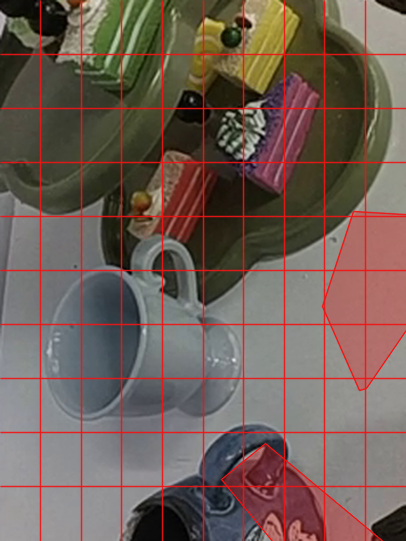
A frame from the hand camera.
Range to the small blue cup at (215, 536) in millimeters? 256 millimetres
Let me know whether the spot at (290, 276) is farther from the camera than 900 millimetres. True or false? false
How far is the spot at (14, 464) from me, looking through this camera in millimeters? 499 millimetres
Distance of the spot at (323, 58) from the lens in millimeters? 370 millimetres
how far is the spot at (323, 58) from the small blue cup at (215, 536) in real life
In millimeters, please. 295 millimetres
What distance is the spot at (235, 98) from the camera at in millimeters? 409 millimetres
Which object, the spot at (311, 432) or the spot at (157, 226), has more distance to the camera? the spot at (157, 226)
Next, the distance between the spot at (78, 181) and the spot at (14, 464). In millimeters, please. 328 millimetres
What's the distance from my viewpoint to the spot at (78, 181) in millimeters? 283 millimetres
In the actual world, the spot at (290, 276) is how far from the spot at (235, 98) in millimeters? 138 millimetres
